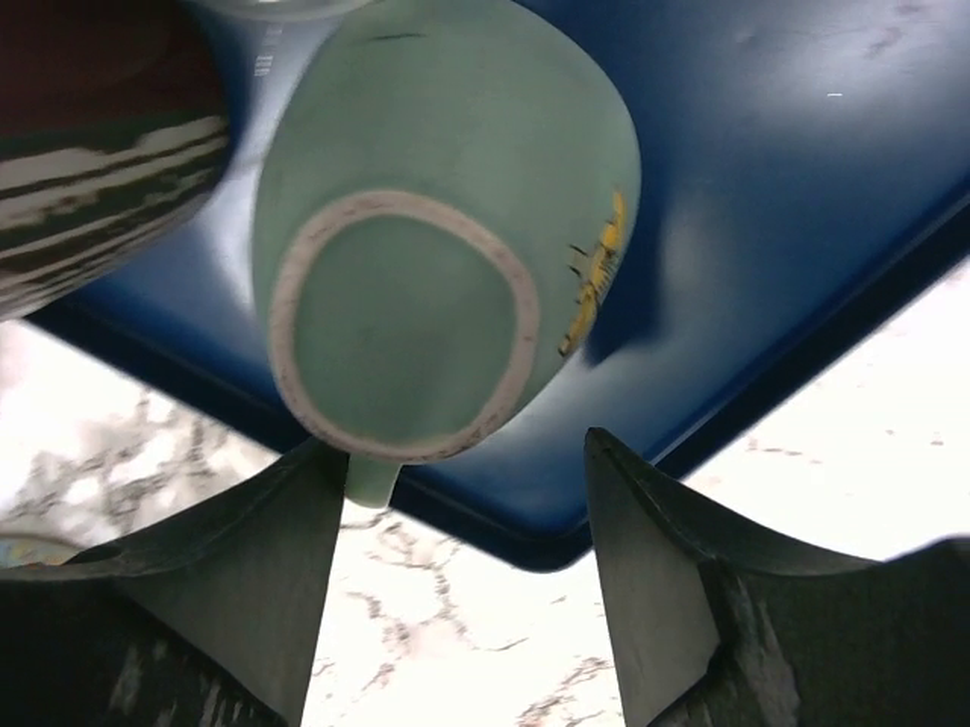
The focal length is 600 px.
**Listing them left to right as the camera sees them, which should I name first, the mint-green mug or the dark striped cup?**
the dark striped cup

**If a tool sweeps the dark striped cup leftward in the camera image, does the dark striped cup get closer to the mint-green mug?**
no

